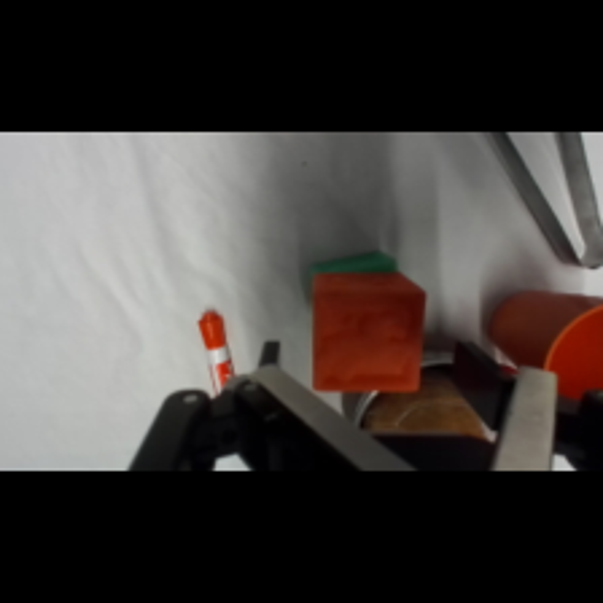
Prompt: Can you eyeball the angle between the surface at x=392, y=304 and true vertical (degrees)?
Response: 87

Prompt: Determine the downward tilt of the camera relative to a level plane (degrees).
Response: 77

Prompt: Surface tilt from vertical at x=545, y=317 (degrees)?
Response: 8

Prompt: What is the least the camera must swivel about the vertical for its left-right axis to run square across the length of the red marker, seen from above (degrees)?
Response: 13

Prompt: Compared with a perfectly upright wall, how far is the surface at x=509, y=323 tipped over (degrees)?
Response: 6

